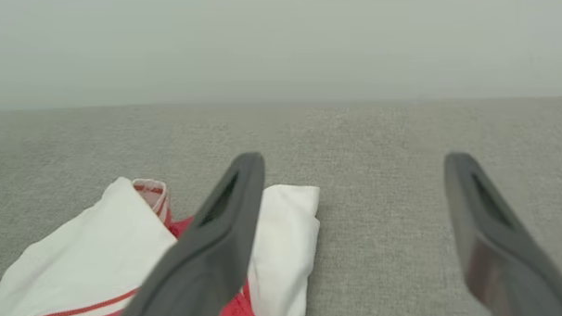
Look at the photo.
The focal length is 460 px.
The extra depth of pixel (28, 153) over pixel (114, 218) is 20.0 centimetres.
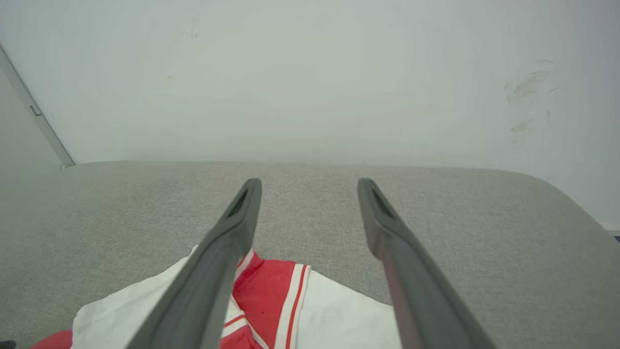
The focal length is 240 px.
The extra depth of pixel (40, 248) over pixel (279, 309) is 9.2 centimetres.
